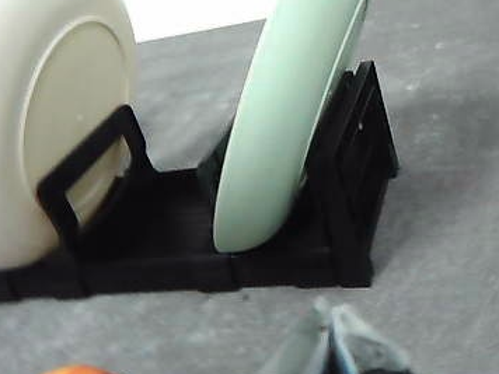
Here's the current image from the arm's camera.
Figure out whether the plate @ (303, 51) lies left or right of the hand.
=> I'd say left.
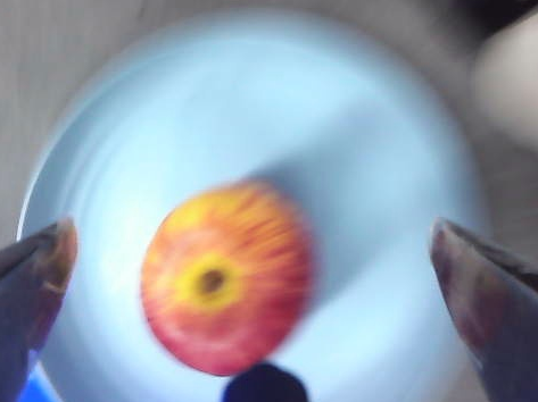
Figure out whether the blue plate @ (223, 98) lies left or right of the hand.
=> I'd say left.
